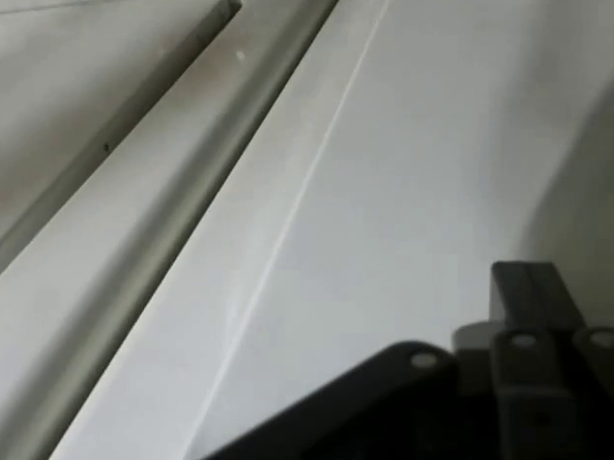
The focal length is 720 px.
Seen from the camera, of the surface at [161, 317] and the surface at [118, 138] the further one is the surface at [118, 138].
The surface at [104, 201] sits 0.325 m from the camera.
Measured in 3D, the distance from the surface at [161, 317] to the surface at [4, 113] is 0.230 m.
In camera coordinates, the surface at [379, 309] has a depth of 0.230 m.
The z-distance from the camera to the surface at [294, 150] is 0.335 m.
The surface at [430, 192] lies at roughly 0.271 m from the camera.
